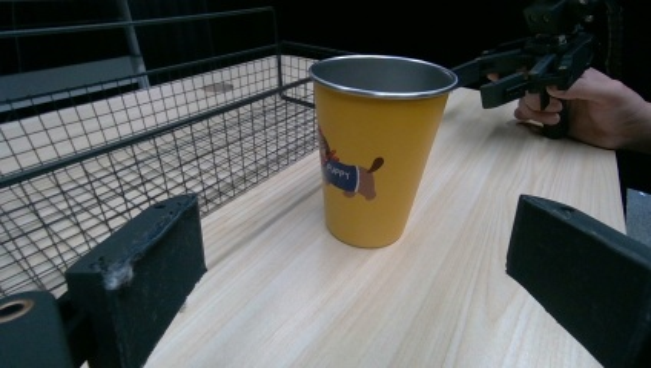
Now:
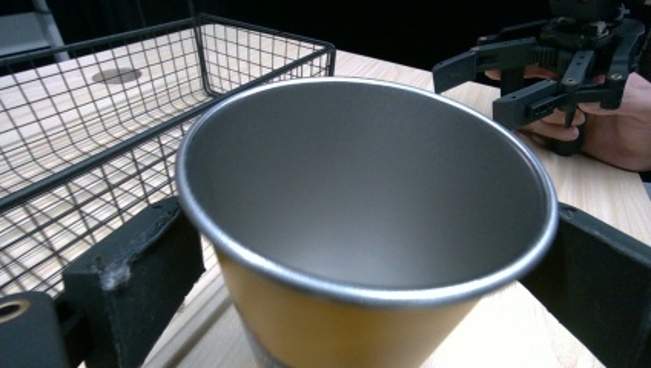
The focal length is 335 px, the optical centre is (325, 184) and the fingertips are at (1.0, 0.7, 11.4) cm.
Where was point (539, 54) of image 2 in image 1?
[524, 60]
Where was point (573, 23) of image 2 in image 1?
[546, 37]
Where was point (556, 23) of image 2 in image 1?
[535, 38]
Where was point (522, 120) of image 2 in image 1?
[501, 99]
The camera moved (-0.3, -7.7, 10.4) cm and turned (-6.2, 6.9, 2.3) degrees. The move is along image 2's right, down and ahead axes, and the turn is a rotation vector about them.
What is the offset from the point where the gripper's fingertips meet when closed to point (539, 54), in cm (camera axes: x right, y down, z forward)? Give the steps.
In image 1: (524, 60)
Lens distortion: small
With the camera's turn undone = (524, 60) rotated by (6.2, -6.9, -2.3) degrees = (475, 19)
Disparity in x = 475 − 539 = -64 px
Pixels from centre = 475 − 325 = 150 px
Depth = (focal length × move right − pixels from centre × move ahead) / disparity = (335 × (-0.3) − 150 × 10.4) / (-64) = (-100.5 − 1560) / (-64) = -1660.5 / (-64) = 25.9 cm
Right of the camera ≈ 16.8 cm
Down from the camera ≈ -10.2 cm
From the fingertips = (right, down, depth) − fingertips = (16.8, -10.2, 25.9) − (1.0, 0.7, 11.4) = (15.8, -10.9, 14.5) cm
If I closed now, would that point be between the fingertips? no
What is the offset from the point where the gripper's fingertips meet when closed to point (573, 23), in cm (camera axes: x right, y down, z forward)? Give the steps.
In image 1: (546, 37)
Lens distortion: small
With the camera's turn undone = (546, 37) rotated by (6.2, -6.9, -2.3) degrees = (496, -5)
Disparity in x = 496 − 573 = -77 px
Pixels from centre = 496 − 325 = 171 px
Depth = (focal length × move right − pixels from centre × move ahead) / disparity = (335 × (-0.3) − 171 × 10.4) / (-77) = (-100.5 − 1778.4) / (-77) = -1878.9 / (-77) = 24.4 cm
Right of the camera ≈ 18.3 cm
Down from the camera ≈ -11.9 cm
From the fingertips = (right, down, depth) − fingertips = (18.3, -11.9, 24.4) − (1.0, 0.7, 11.4) = (17.3, -12.6, 13.0) cm
If I closed now, would that point be between the fingertips? no
